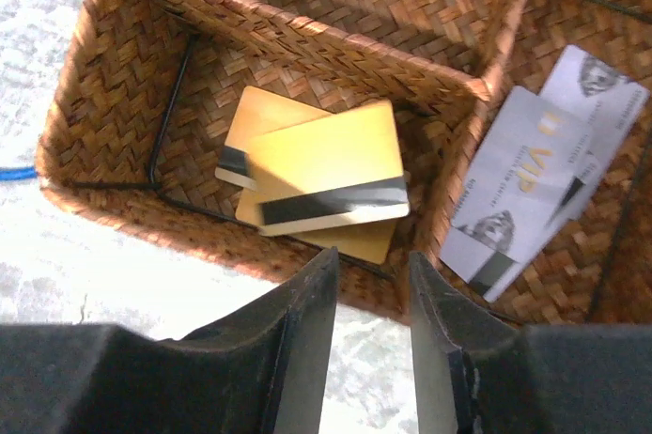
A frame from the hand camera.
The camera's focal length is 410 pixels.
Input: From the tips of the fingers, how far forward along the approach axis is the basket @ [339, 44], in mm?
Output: 67 mm
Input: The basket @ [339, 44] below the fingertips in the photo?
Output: no
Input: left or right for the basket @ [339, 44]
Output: left
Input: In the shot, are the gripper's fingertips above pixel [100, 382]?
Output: yes
